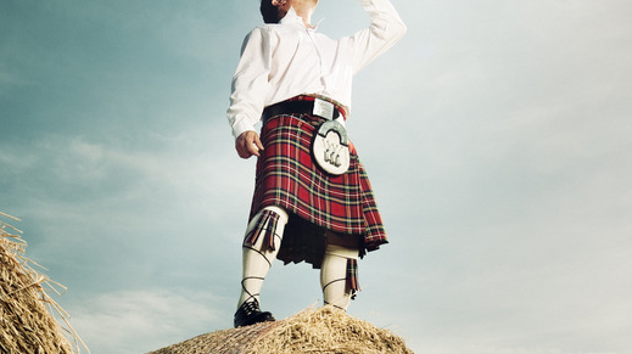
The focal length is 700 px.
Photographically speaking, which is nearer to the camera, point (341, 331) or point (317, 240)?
point (341, 331)

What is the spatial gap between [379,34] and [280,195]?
1.33 metres

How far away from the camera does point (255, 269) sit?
309cm

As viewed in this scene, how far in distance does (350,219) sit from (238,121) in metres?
0.74

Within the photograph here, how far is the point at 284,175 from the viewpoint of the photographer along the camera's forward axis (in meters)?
3.25

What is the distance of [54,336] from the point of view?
5.87 feet

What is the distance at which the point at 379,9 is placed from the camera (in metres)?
4.02

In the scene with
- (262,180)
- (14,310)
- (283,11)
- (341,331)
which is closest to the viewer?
(14,310)

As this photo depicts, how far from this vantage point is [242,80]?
3469 millimetres

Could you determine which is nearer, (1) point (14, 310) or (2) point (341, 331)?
(1) point (14, 310)

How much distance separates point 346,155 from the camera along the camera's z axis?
3547mm

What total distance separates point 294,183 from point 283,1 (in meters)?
1.21

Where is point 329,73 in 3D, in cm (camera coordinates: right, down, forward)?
(7, -54, 366)

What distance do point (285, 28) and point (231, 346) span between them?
75.9 inches

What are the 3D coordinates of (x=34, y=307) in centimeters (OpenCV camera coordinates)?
(-73, 34, 177)

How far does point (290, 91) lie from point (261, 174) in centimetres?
45

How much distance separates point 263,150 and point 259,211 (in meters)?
0.33

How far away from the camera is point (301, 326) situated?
2412mm

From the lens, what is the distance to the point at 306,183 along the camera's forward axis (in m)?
3.36

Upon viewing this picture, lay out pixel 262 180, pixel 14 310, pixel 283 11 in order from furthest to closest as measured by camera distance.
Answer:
1. pixel 283 11
2. pixel 262 180
3. pixel 14 310

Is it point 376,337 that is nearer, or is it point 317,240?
point 376,337

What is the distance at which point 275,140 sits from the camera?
11.0 ft

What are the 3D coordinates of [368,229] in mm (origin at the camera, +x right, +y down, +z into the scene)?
(265, 266, 3578)
